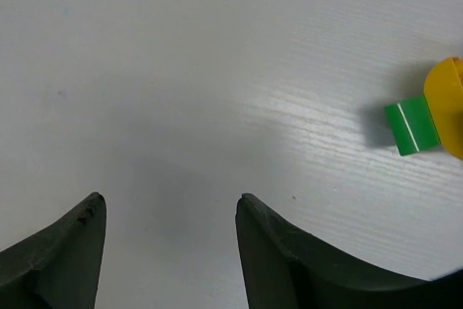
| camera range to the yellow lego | 22.2 centimeters |
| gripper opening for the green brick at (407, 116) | 2.3 centimeters |
